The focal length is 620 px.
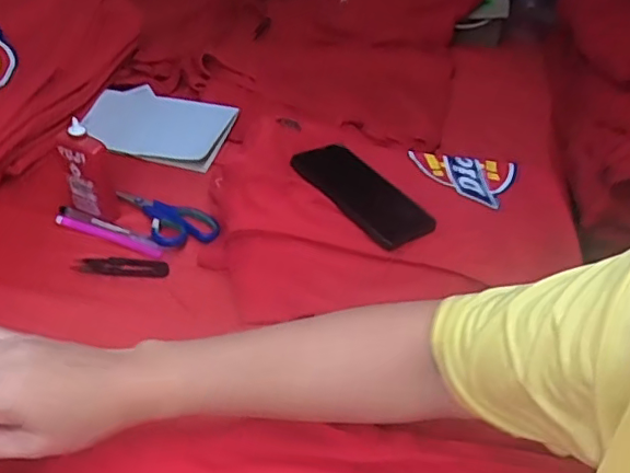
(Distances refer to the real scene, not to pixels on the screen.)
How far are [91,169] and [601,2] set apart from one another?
0.763 meters

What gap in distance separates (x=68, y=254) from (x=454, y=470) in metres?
0.452

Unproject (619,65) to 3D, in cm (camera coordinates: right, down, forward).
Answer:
(46.4, -26.0, 94.0)

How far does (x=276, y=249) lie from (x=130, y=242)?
17.2 cm

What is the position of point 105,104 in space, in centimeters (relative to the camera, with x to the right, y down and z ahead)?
(-29.4, -18.5, 88.1)

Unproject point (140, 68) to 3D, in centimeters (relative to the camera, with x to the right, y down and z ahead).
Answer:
(-25.8, -24.8, 92.6)

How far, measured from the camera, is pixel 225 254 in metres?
0.645

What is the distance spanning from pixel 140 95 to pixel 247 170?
0.344 meters

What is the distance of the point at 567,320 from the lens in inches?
11.89

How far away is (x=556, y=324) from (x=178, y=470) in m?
0.281

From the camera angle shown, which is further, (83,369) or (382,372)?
(382,372)

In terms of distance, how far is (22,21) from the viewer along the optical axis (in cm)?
84.7

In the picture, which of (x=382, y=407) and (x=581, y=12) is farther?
(x=581, y=12)

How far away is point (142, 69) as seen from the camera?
3.067 ft

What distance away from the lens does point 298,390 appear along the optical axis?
402 mm

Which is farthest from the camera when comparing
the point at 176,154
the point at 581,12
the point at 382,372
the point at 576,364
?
the point at 581,12

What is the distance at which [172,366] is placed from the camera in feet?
1.264

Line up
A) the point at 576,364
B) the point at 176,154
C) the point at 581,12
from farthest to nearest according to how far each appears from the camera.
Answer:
the point at 581,12 → the point at 176,154 → the point at 576,364

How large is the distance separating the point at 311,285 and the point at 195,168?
270 mm

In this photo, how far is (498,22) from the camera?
3.497ft

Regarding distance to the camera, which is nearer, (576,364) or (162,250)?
(576,364)

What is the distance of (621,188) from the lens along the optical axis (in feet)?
2.659

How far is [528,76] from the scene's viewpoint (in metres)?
0.963
